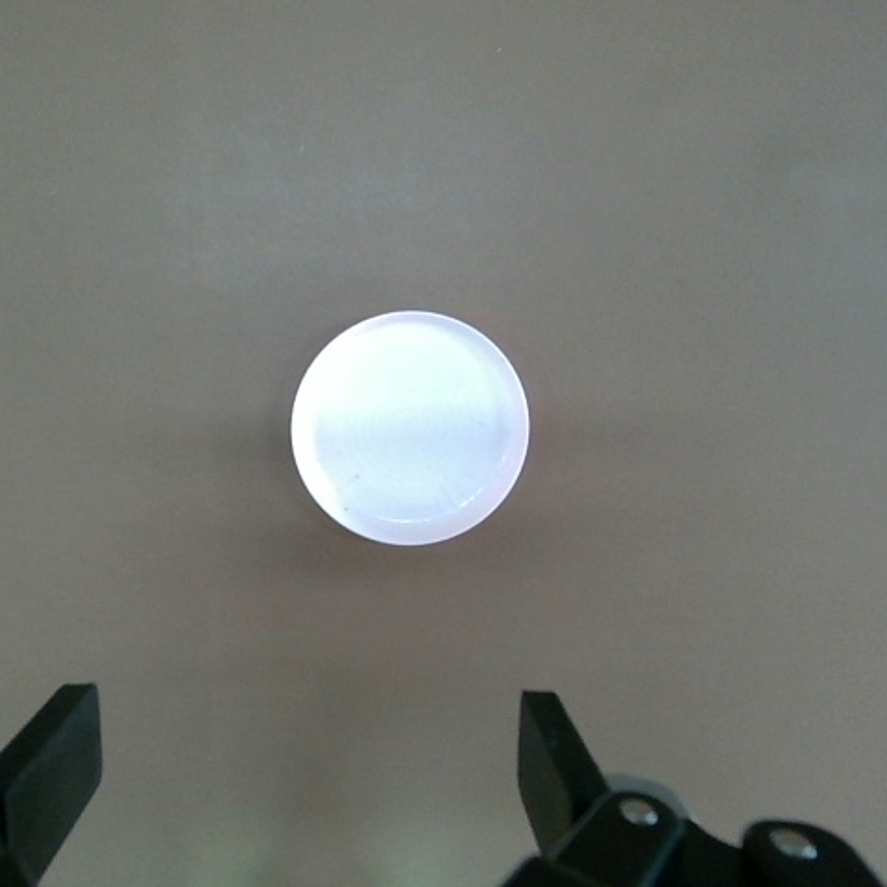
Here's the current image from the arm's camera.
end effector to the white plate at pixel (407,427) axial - 409 millimetres
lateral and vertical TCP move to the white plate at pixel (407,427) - Right: 50 millimetres, up: 27 millimetres
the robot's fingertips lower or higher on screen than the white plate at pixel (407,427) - Lower
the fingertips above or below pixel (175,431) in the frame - Below
